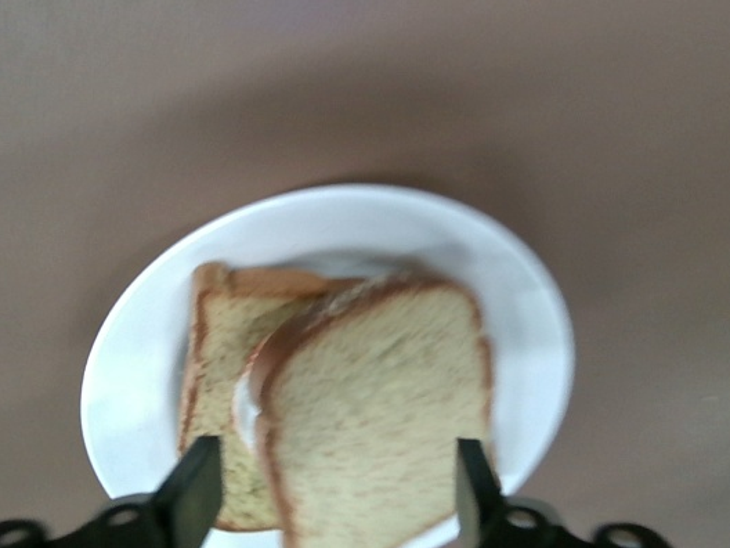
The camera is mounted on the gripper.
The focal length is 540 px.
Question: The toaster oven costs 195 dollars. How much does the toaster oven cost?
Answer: 195 dollars

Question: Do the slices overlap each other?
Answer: Yes, one lies partly over another

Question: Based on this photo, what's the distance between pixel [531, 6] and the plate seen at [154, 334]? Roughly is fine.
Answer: ~207 millimeters

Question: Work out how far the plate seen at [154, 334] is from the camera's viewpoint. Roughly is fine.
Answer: ~222 millimeters

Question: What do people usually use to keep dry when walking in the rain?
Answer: An umbrella or a raincoat

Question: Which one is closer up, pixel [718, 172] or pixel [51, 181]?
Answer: pixel [51, 181]

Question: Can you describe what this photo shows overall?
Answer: A round white plate holding slices of pale bread with brown crusts sits on a plain brownish surface. The two dark jaws of a gripper reach in from the bottom edge. The picture is a little blurry, and soft shadows fall on the surface.

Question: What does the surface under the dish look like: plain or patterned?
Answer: Plain, with no clear pattern

